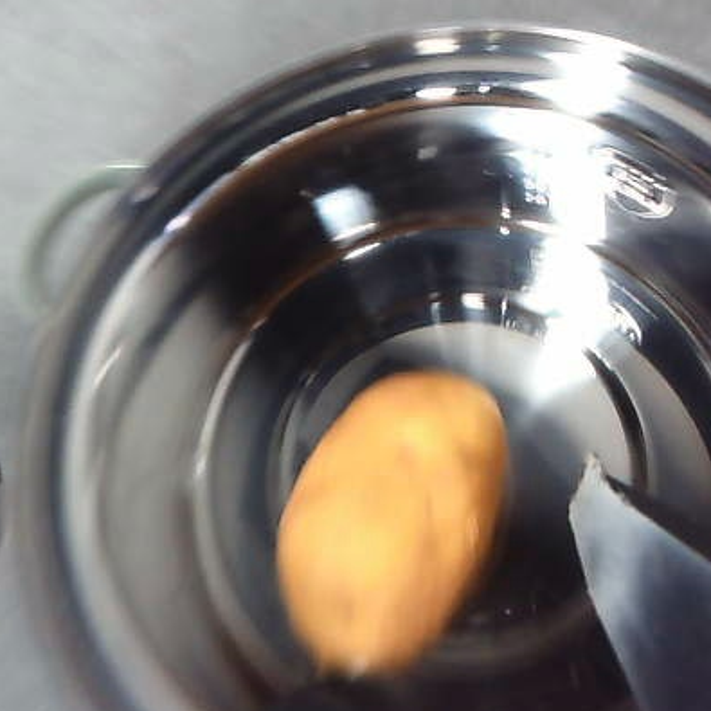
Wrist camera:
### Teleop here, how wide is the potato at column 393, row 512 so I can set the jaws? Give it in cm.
About 6.1 centimetres across.

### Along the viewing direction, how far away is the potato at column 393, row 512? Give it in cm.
Its depth is about 23.0 centimetres.

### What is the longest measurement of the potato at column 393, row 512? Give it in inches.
I make the potato at column 393, row 512 about 3.7 inches.

